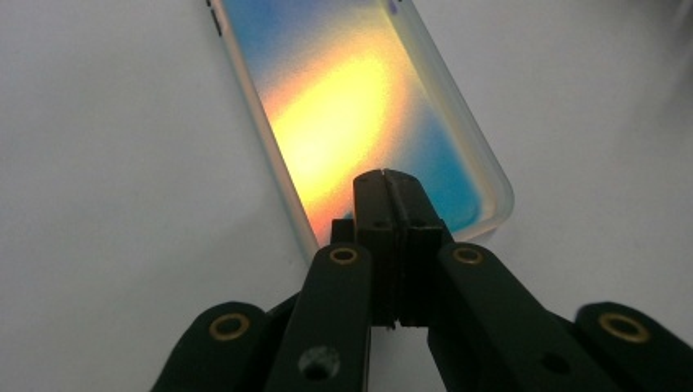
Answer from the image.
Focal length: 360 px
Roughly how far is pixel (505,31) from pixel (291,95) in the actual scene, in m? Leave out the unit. 0.109
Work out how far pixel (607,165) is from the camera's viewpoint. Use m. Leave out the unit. 0.150
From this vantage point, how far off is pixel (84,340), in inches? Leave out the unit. 3.4
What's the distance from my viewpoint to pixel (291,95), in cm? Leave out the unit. 12.4
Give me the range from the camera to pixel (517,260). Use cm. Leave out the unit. 12.4
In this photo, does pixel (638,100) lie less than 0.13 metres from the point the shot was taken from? no
